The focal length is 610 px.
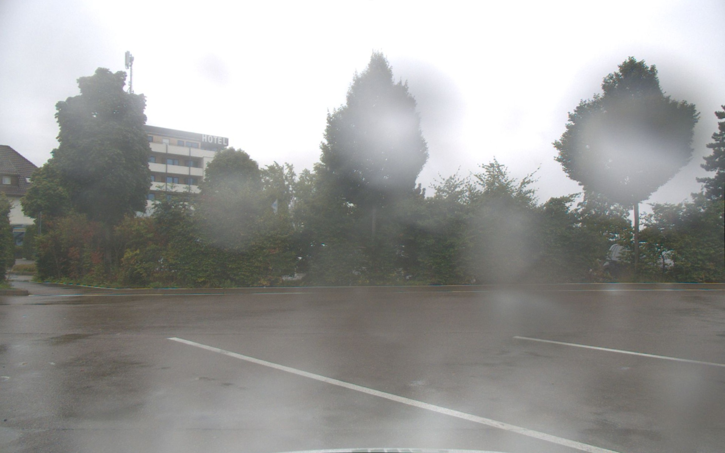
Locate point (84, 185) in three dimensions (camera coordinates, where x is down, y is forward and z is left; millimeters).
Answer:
(-1169, 20284, 9449)

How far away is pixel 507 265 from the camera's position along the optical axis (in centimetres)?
1737

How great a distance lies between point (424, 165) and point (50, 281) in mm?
13906

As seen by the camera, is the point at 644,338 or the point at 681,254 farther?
the point at 681,254

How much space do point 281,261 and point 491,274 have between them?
5.98 metres

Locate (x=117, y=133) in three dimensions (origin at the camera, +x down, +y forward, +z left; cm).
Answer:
(-281, 2018, 832)

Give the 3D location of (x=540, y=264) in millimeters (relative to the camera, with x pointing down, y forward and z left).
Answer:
(1134, 17432, -4909)

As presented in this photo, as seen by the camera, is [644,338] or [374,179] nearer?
[644,338]

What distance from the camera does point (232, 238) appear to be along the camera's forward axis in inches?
684

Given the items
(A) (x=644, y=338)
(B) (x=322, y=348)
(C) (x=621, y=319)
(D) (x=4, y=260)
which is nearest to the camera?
(B) (x=322, y=348)

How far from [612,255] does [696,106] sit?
459 cm

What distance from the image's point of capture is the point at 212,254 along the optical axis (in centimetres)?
1739

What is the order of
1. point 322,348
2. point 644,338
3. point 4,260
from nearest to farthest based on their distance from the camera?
point 322,348
point 644,338
point 4,260

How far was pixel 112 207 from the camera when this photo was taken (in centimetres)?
2075

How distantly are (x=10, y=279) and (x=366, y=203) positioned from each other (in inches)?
404

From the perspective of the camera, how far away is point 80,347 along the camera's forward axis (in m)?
8.27

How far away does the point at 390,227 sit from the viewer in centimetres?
1757

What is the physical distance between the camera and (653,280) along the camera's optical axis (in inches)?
684

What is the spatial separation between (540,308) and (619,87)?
395 inches

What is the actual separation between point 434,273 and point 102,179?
11.3m

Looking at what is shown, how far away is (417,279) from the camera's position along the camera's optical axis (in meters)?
17.6

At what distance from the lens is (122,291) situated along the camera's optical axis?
1660cm

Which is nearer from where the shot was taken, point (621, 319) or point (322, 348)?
point (322, 348)
